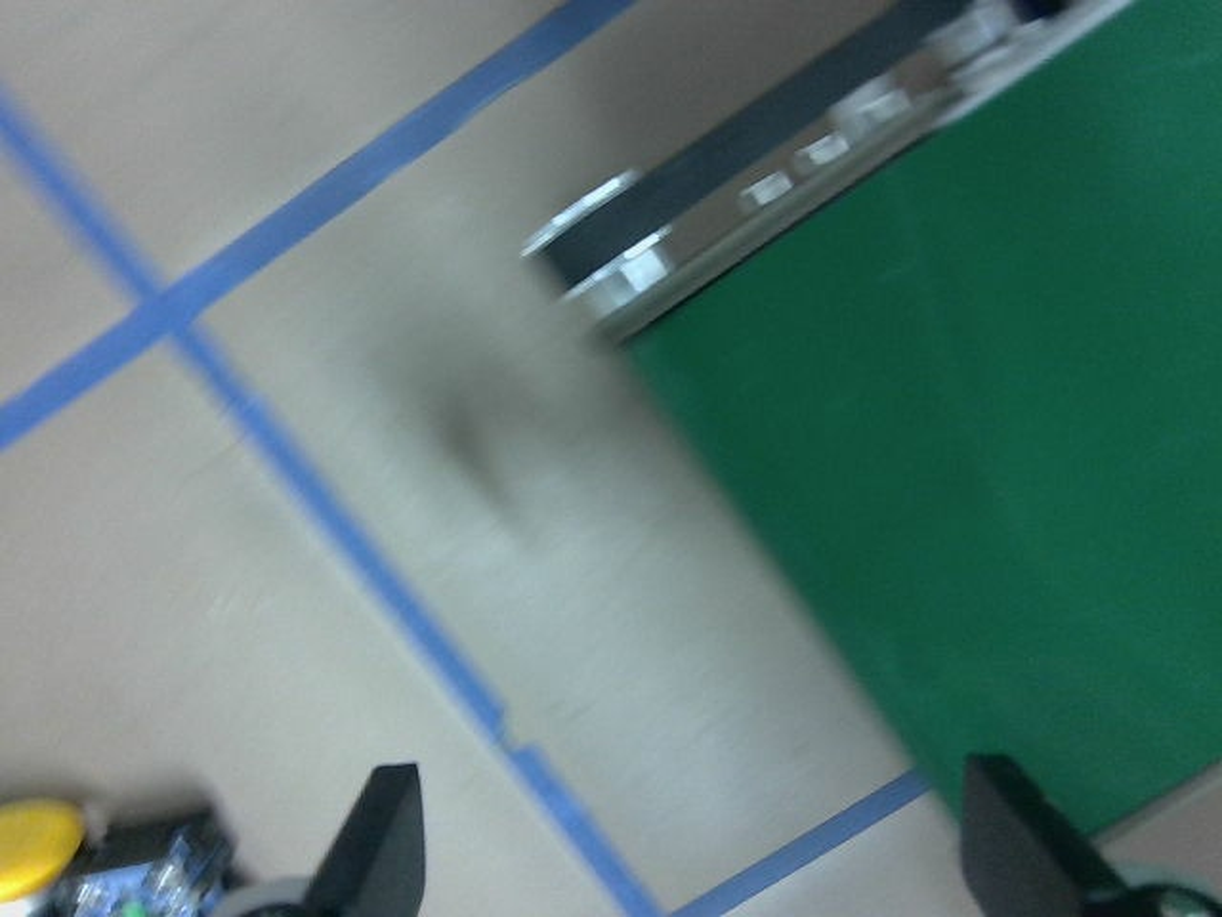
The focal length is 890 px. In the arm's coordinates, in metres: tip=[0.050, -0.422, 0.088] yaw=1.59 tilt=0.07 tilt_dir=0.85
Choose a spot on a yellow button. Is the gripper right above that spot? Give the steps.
Yellow button: at (41, 830)
Where the gripper would land: (643, 606)
Error right in the image: about -0.170 m
Error up in the image: about -0.054 m
Image right, in the arm's axes = (cos(yaw), sin(yaw)) = (cos(1.59), sin(1.59)) = (-0.019, 1.000)
Image up, in the arm's axes = (-sin(yaw), cos(yaw)) = (-1.000, -0.019)
Move = error right * image right + error up * image up = -0.170 * (-0.019, 1.000) + (-0.054) * (-1.000, -0.019) = (0.057, -0.169) m
New position = tip + move = (0.050, -0.422) + (0.057, -0.169) = (0.107, -0.591) m
Length of the move = sqrt(0.057^2 + (-0.169)^2) = 0.178 m
Lined up (within 0.02 m)? 0.178 >= 0.02, so no
